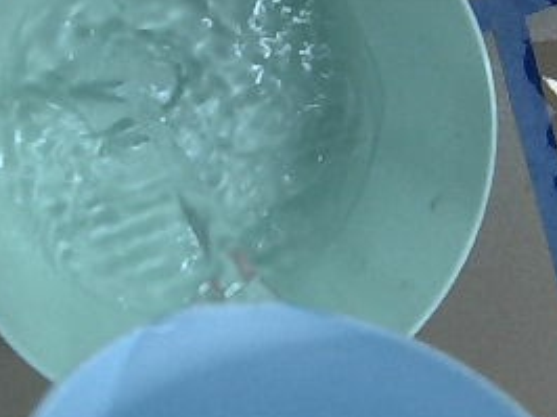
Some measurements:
From the viewpoint of this photo, the spot at (357, 63) is 238 millimeters away.
The range from the camera to the spot at (99, 231) is 237 millimeters.
In camera coordinates, the spot at (189, 128) has a depth of 238 millimeters.
The distance from the spot at (189, 128) to the spot at (524, 97) is 96 millimeters.
The range from the camera to the spot at (524, 97) is 272 millimeters.
The image puts the spot at (220, 42) at a depth of 235 millimeters.
The distance between the camera and the spot at (300, 262) comes out to 246 millimeters.
The spot at (296, 11) has a depth from the camera of 235 millimeters.
